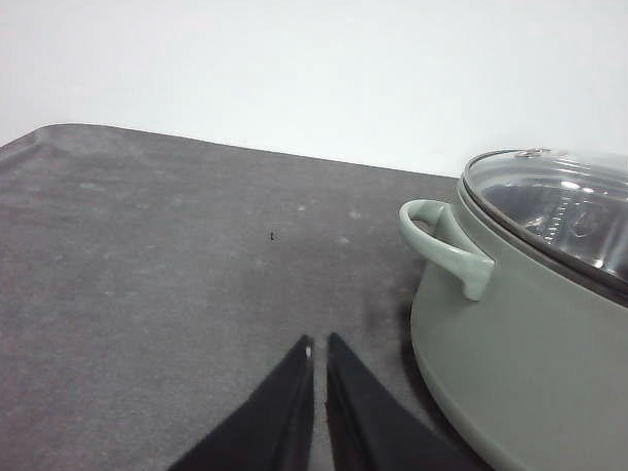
What is the direct line distance between the surface at <408, 241> and the steamer at <540, 339>? Answer in cm. Roughly is fine. Format: JSON Answer: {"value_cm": 8}
Which object has the greater depth, the steamer at <540, 339> or the surface at <209, 341>? Format: JSON Answer: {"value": "surface at <209, 341>"}
How much farther off is the surface at <611, 117> than the surface at <109, 423>? Answer in cm. Roughly is fine. Format: JSON Answer: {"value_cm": 46}
What's the range from the camera to the surface at <282, 182>? Answer in cm. Roughly is fine. Format: JSON Answer: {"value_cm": 63}
